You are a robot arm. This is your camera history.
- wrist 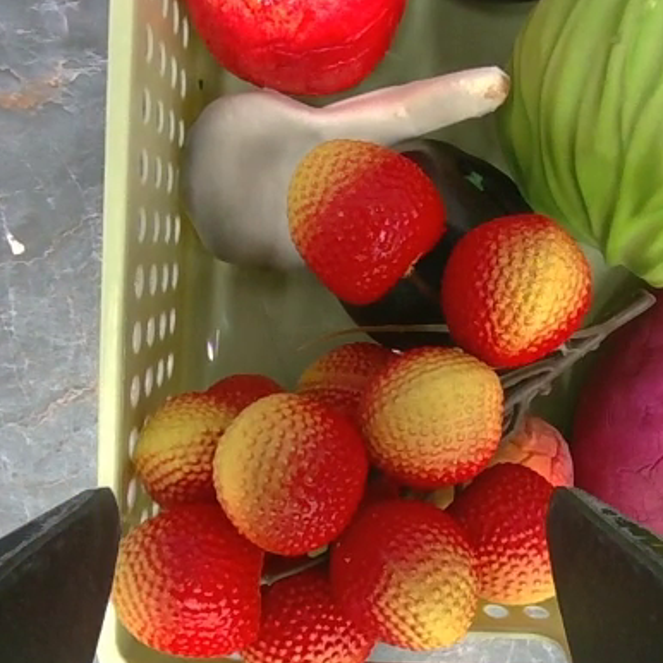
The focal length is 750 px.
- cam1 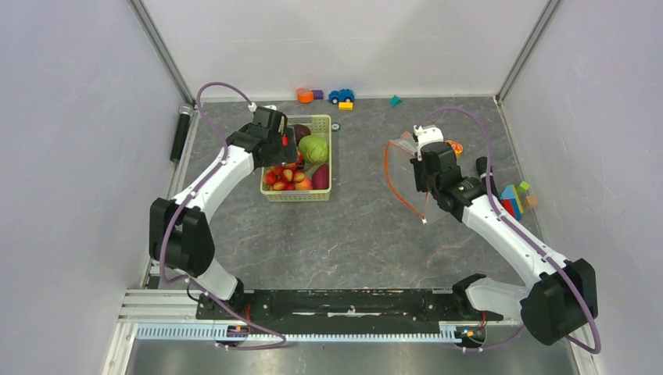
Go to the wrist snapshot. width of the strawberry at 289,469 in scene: 1.4 in
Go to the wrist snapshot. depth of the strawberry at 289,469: 6.6 in
